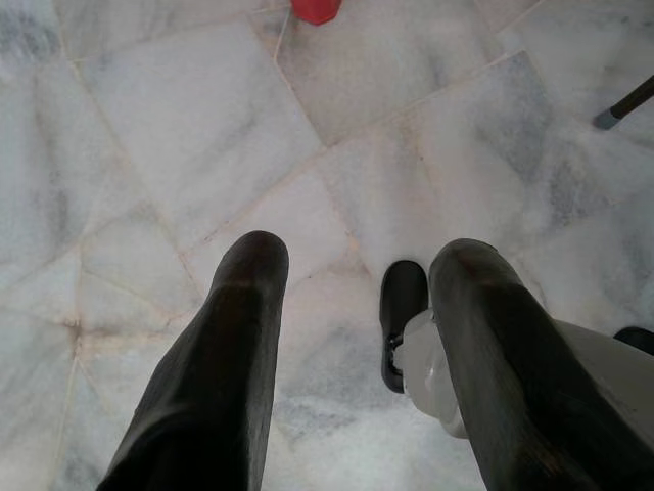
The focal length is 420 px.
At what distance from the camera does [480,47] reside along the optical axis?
2.098 feet

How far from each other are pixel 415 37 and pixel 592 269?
449mm

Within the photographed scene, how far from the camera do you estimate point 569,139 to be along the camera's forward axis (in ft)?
2.05

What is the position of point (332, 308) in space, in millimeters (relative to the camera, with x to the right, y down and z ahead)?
(4, 102, 648)

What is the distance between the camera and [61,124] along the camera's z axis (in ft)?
2.30

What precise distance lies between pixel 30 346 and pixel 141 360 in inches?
7.99

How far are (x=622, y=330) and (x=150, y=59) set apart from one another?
86.0 centimetres

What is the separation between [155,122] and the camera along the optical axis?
68.4 cm

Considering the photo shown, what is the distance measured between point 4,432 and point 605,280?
1008 mm

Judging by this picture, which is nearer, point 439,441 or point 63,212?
point 439,441

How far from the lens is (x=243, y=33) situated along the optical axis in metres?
0.67

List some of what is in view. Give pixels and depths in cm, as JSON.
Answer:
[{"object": "floor", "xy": [153, 133], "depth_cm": 68.4}]

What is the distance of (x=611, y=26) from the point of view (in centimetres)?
62.3

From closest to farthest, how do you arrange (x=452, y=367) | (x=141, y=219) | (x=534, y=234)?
(x=452, y=367), (x=534, y=234), (x=141, y=219)

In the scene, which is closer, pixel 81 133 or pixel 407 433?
pixel 407 433

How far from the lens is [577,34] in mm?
627

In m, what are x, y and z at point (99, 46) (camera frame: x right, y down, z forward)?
(-0.393, -0.335, 0.697)

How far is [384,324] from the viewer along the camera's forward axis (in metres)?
0.62
